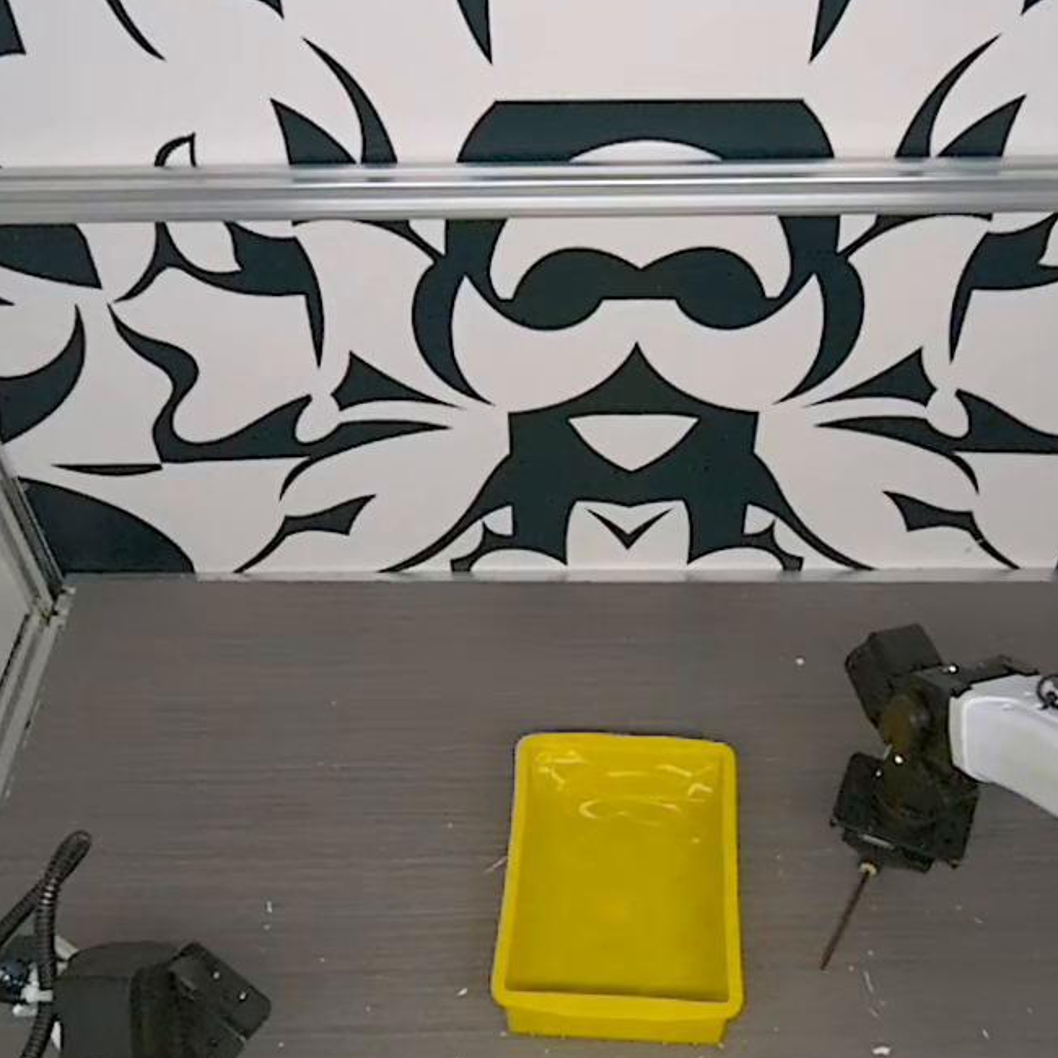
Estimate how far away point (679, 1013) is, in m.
0.88
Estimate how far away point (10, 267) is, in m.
1.02
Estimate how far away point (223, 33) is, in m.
0.88
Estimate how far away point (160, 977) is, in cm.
65.0
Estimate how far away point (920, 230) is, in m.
1.00
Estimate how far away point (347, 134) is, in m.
0.94
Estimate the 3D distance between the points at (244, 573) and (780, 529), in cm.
54.9
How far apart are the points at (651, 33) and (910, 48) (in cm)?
18.8
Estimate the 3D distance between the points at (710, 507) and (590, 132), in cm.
38.2
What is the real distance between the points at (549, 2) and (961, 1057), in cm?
82.1
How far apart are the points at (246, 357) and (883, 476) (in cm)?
60.1
